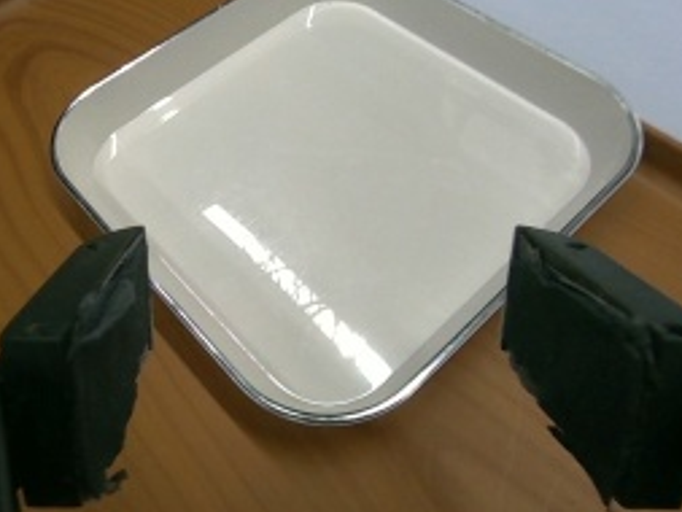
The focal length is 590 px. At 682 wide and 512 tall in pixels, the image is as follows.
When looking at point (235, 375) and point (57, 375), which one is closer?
point (57, 375)

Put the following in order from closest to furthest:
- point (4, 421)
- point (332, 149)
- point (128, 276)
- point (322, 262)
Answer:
1. point (4, 421)
2. point (128, 276)
3. point (322, 262)
4. point (332, 149)

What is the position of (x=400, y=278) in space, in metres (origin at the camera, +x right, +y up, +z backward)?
(0.017, -0.007, -0.182)

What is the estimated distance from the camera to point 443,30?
0.738 feet

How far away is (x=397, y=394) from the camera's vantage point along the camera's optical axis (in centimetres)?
14.8

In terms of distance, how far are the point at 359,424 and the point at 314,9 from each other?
16.9 cm

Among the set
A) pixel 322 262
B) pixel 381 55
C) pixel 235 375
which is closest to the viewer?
pixel 235 375

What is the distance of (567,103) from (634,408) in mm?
153

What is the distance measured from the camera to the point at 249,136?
211 mm

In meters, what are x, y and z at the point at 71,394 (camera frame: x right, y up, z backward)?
(-0.031, -0.016, -0.064)

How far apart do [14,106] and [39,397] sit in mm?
202

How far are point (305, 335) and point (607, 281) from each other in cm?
10.3

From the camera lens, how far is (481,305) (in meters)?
0.174

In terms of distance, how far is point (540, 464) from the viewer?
0.156m

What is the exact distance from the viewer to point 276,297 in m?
0.179

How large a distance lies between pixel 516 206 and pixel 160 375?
122 millimetres

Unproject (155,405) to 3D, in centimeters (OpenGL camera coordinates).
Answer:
(-5.3, -4.3, -16.5)

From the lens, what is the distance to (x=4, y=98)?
22.6cm

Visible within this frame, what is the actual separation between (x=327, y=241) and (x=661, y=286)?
9.8cm

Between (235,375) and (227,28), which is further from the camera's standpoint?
(227,28)

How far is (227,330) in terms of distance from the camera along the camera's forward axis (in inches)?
6.88

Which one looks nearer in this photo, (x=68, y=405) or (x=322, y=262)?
(x=68, y=405)

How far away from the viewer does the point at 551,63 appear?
0.204 meters
